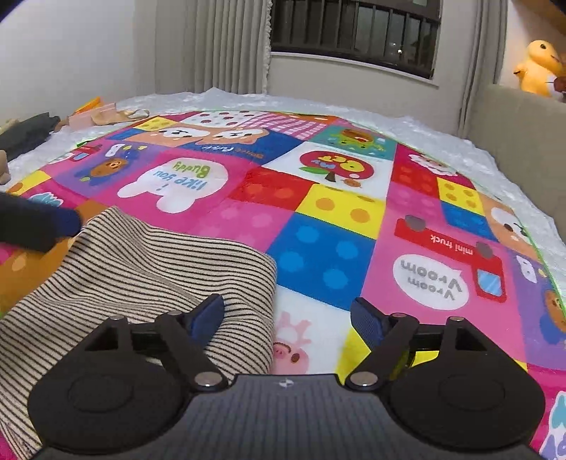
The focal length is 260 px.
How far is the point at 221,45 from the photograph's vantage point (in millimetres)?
1562

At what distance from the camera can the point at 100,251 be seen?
0.429 ft

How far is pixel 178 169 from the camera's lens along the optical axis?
37.3cm

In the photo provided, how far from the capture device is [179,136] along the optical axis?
1.702ft

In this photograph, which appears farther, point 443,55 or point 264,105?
point 443,55

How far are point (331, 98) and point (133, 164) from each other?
1738 mm

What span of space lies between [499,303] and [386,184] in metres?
0.253

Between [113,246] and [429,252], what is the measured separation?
28.8 cm

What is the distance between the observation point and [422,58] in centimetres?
141.6

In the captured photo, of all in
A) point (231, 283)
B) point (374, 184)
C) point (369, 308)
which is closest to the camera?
point (369, 308)

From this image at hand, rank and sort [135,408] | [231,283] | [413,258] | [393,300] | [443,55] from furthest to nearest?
[443,55] → [413,258] → [393,300] → [231,283] → [135,408]

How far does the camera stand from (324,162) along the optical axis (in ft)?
1.430

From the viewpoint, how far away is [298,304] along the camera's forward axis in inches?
7.94

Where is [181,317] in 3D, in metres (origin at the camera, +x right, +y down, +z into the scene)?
(-0.041, 0.031, 0.095)

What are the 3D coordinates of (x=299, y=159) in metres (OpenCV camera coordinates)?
(0.024, -0.136, 0.434)

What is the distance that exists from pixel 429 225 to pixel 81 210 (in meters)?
0.455

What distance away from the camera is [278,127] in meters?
0.573

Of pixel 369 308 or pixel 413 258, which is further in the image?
pixel 413 258

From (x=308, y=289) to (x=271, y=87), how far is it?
79.14 inches

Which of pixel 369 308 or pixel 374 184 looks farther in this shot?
pixel 374 184

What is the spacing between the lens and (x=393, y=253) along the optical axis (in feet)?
0.830

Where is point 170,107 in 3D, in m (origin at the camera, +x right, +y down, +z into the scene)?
(-0.428, -0.494, 0.826)

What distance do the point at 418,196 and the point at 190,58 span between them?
6.937ft
